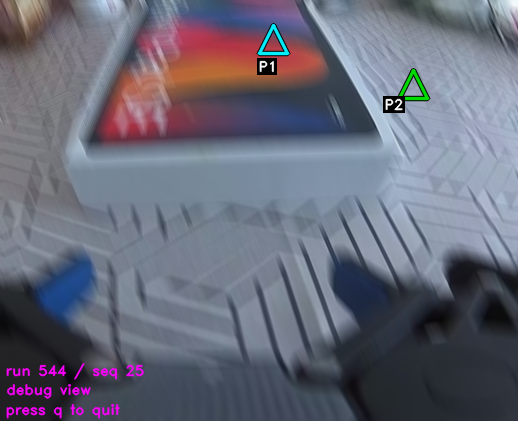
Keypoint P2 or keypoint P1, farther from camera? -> keypoint P2
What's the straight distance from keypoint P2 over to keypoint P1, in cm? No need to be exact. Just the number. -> 14
